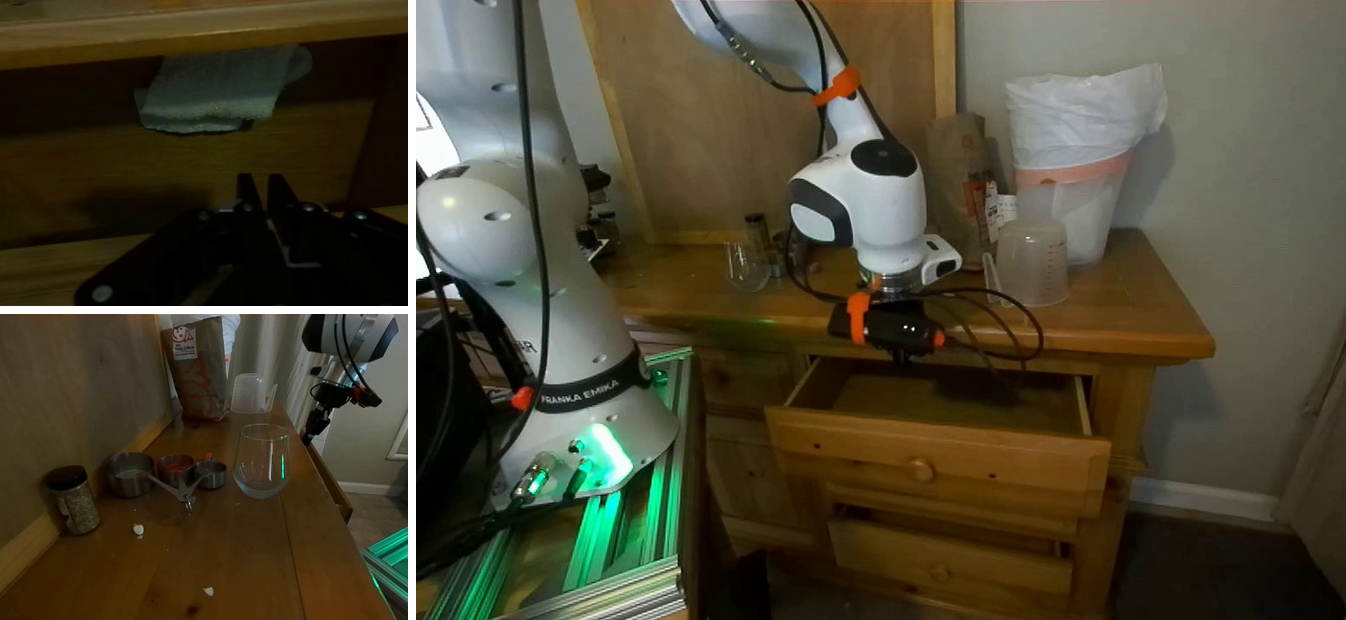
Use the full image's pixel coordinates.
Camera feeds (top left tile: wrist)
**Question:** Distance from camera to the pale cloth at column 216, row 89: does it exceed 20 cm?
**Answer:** yes

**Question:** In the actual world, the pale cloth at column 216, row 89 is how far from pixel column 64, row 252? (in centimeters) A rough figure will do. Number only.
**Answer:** 19

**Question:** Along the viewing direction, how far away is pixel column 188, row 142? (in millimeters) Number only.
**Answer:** 377

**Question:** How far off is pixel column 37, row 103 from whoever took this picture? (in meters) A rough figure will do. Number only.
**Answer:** 0.33

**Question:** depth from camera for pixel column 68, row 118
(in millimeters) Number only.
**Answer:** 344

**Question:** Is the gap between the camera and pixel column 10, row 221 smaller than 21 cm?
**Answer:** no

